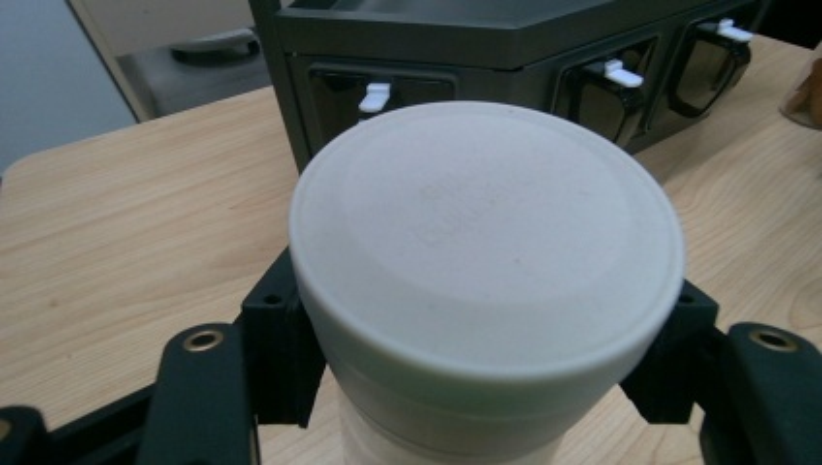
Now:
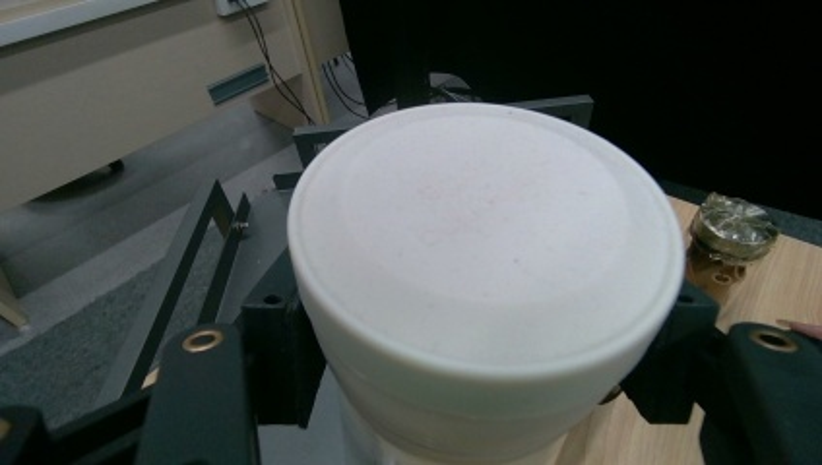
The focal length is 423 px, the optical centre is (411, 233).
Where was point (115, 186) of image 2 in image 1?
[249, 65]
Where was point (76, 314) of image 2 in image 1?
hidden
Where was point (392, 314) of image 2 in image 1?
moved
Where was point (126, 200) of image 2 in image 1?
[255, 77]
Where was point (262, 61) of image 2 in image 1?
out of view
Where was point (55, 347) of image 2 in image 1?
hidden
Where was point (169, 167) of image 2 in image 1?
hidden
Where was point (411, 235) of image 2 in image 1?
moved
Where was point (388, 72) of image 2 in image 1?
out of view
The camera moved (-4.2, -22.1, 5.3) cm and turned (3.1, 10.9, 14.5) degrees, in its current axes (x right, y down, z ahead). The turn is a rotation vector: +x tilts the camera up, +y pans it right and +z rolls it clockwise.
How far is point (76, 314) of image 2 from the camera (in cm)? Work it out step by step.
Same point in image 1: hidden, so can't triangulate
Estimated depth ~ 121.3 cm
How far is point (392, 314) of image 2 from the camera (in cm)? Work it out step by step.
Same point in image 1: it moved, so can't triangulate
Estimated depth ~ 5.0 cm
